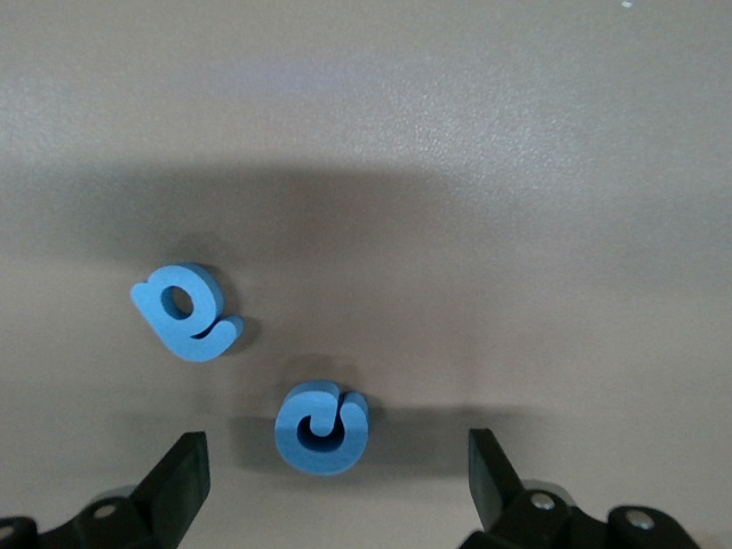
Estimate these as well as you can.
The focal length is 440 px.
Distance of point [145, 175] from the lens?
(1) 2 inches
(2) 5 inches
(3) 3 inches
(4) 1 inch
2
Distance of point [46, 375] from the lens?
(1) 12 inches
(2) 6 inches
2
Distance of point [390, 381] from the lens?
(1) 12 inches
(2) 6 inches
2
